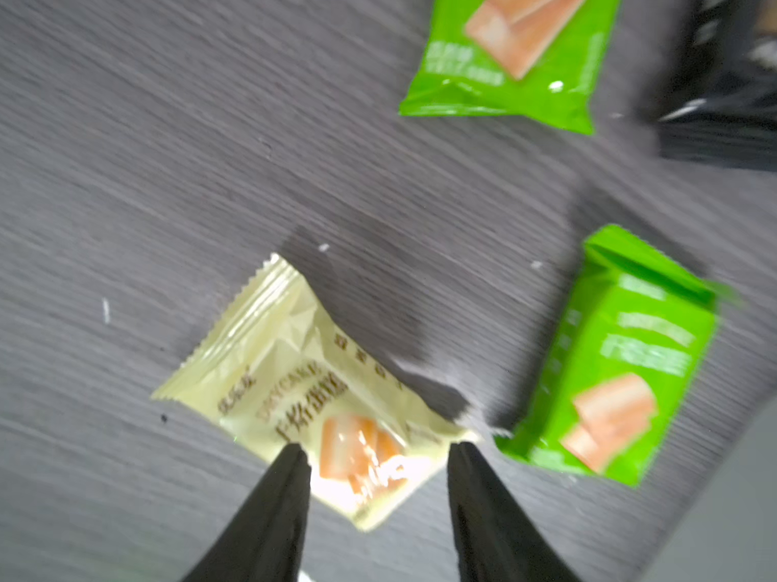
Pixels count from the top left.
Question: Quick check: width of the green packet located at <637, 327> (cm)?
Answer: 4.7 cm

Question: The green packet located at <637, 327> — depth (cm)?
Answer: 10.6 cm

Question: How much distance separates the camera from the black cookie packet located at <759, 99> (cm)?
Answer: 9.1 cm

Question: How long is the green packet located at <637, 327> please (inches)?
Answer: 2.8 in

